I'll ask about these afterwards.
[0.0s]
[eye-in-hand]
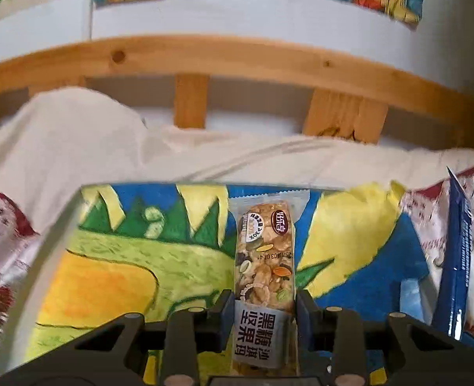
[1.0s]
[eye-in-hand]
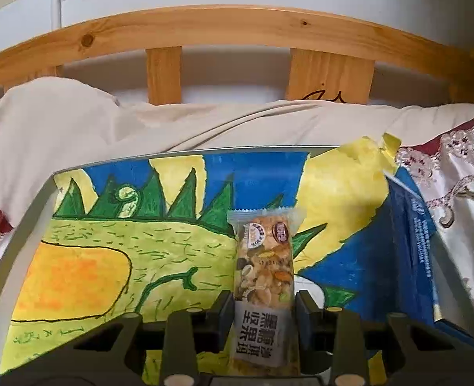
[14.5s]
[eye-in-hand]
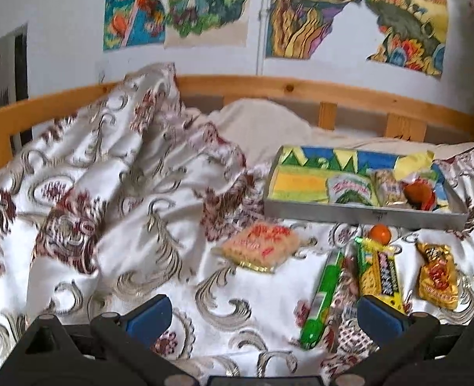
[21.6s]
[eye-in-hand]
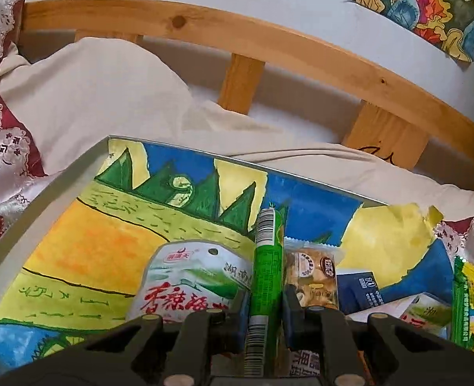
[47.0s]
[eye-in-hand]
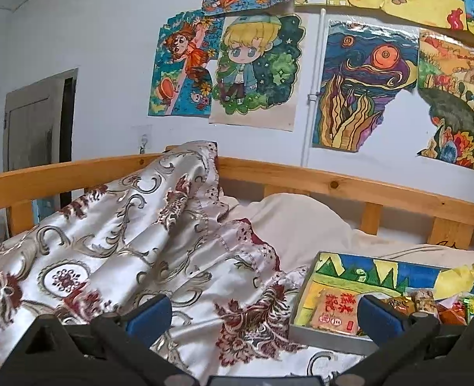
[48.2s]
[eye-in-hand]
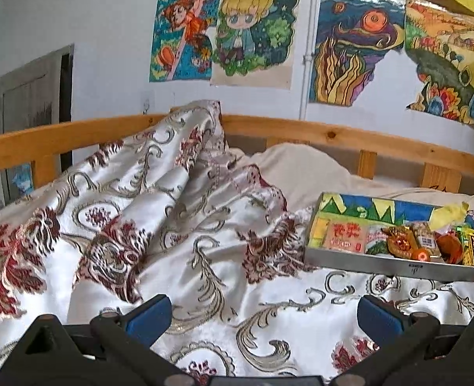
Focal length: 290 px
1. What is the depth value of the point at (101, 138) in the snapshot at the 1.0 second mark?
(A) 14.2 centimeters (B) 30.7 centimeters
(B) 30.7 centimeters
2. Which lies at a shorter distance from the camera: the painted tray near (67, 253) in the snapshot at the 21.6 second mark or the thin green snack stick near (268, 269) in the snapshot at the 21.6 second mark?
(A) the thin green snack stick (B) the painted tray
(A) the thin green snack stick
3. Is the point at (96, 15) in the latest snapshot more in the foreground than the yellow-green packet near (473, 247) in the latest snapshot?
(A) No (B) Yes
(A) No
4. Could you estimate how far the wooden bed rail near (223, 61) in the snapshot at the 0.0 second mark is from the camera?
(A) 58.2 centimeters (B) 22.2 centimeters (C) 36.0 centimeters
(C) 36.0 centimeters
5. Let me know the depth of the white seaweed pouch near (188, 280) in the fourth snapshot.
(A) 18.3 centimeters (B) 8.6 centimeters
(A) 18.3 centimeters
